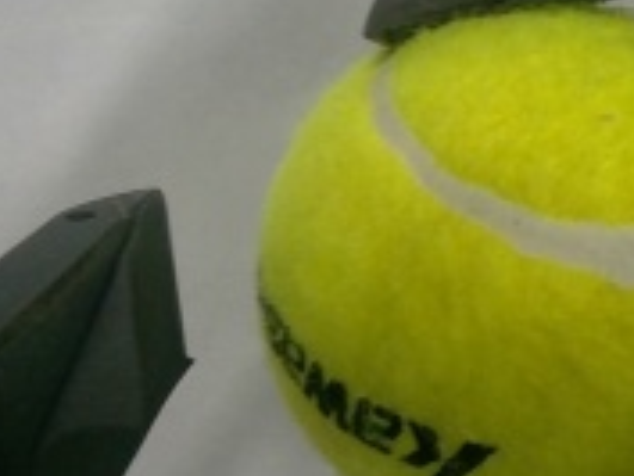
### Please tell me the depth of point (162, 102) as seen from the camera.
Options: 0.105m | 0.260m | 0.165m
0.165m

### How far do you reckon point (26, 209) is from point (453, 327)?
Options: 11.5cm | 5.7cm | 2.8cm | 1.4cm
11.5cm

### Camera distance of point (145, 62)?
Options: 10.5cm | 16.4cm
16.4cm

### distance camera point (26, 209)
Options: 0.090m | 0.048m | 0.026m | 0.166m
0.166m

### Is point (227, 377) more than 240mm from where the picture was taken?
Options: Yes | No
No

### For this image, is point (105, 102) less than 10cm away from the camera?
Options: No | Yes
No

